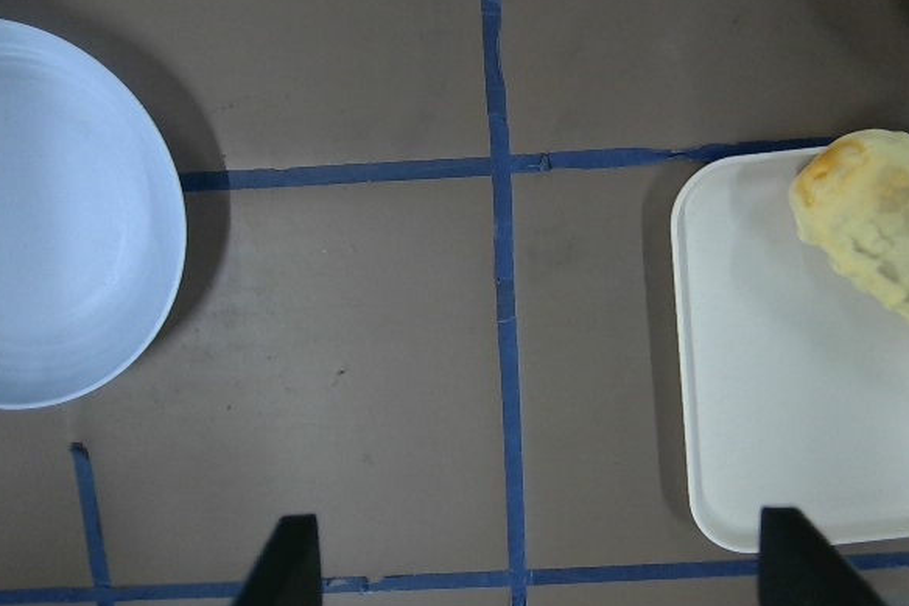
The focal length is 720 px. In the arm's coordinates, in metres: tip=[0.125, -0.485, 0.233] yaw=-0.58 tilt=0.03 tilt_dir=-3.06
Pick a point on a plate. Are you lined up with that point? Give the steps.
Plate: pixel (81, 198)
Where the gripper would land: (514, 323)
Gap right in the picture ≈ -0.233 m
Gap up in the picture ≈ 0.071 m
Picture right, in the arm's axes = (cos(yaw), sin(yaw)) = (cos(-0.58), sin(-0.58)) = (0.836, -0.548)
Picture up, in the arm's axes = (-sin(yaw), cos(yaw)) = (0.548, 0.836)
Move = gap right · picture right + gap up · picture up = -0.233 · (0.836, -0.548) + 0.071 · (0.548, 0.836) = (-0.156, 0.187) m
Target = tip + move = (0.125, -0.485) + (-0.156, 0.187) = (-0.031, -0.298) m
Distance to move = √((-0.156)² + 0.187²) = 0.244 m
Lined up (within 0.02 m)? 0.244 ≥ 0.02, so no
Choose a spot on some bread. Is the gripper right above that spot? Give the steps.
Bread: pixel (873, 201)
Where the gripper would land: (514, 323)
Gap right in the picture ≈ 0.168 m
Gap up in the picture ≈ 0.066 m
Picture right, in the arm's axes = (cos(yaw), sin(yaw)) = (cos(-0.58), sin(-0.58)) = (0.836, -0.548)
Picture up, in the arm's axes = (-sin(yaw), cos(yaw)) = (0.548, 0.836)
Move = gap right · picture right + gap up · picture up = 0.168 · (0.836, -0.548) + 0.066 · (0.548, 0.836) = (0.177, -0.037) m
Target = tip + move = (0.125, -0.485) + (0.177, -0.037) = (0.302, -0.522) m
Distance to move = √(0.177² + (-0.037)²) = 0.181 m
Lined up (within 0.02 m)? 0.181 ≥ 0.02, so no
